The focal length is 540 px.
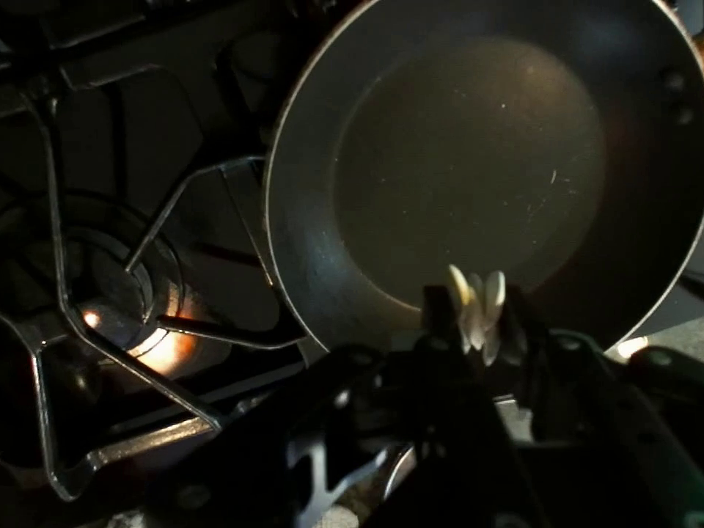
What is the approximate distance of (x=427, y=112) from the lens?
24.8 centimetres

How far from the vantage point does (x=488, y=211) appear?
273 millimetres

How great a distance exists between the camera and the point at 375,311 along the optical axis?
0.931 ft

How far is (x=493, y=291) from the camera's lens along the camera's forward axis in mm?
163

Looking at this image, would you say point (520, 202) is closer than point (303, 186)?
No

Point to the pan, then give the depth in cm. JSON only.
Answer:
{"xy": [470, 169], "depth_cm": 26.2}

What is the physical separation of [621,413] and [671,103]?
19.5 cm

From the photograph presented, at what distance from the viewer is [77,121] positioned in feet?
0.914

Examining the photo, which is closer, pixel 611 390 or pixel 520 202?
pixel 611 390

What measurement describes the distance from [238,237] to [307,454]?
225 millimetres

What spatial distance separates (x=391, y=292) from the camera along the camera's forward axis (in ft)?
0.941

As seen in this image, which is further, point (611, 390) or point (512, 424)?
point (512, 424)

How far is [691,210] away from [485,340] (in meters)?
0.152

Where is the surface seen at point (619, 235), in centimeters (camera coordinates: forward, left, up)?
(27.3, -13.8, 1.5)

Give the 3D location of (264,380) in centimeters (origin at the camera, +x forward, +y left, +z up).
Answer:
(35.2, 5.7, -7.6)

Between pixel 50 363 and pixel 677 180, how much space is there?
344mm

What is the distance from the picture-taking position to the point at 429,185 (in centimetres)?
26.4

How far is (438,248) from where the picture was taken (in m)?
0.278
